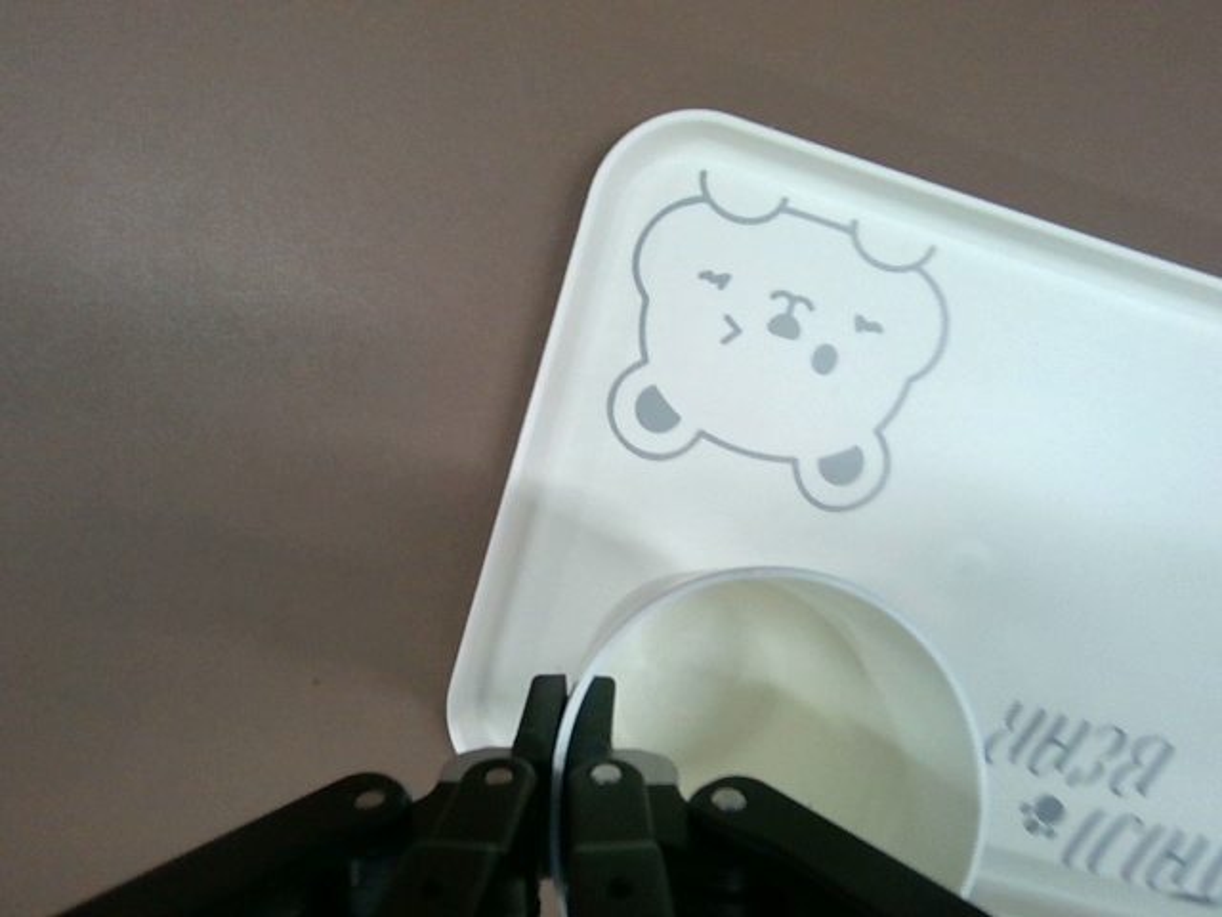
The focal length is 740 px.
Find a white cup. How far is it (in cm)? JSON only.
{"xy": [778, 677], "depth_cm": 20.3}
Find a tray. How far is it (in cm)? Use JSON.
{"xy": [825, 362], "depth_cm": 23.6}
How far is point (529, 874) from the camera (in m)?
0.117
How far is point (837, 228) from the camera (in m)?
0.232
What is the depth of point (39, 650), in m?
0.234
